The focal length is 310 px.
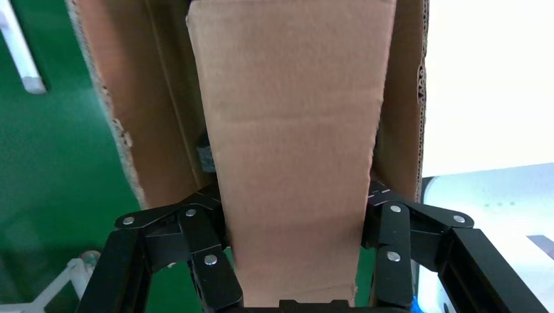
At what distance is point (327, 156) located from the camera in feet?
0.368

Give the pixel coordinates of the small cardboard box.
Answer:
(293, 129)

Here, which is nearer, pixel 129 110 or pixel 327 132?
pixel 327 132

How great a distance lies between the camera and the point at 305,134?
10.8 centimetres

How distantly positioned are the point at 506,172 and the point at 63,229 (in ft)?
4.994

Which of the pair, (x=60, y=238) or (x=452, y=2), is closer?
(x=452, y=2)

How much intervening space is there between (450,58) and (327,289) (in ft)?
1.445

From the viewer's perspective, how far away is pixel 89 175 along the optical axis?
1.168m

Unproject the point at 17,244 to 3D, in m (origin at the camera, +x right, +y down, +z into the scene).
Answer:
(-1.129, 0.383, 1.311)

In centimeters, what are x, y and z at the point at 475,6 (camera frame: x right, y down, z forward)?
(27.0, -20.5, 42.6)

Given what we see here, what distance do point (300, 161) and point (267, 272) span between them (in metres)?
0.056

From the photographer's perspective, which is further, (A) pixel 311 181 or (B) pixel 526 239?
(B) pixel 526 239

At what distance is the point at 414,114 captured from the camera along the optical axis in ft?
0.958

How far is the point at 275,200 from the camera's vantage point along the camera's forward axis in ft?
0.392

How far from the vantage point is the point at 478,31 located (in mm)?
440

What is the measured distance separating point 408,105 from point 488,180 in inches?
14.25

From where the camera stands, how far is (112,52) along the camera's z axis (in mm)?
281

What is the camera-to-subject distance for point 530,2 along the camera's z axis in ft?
1.383
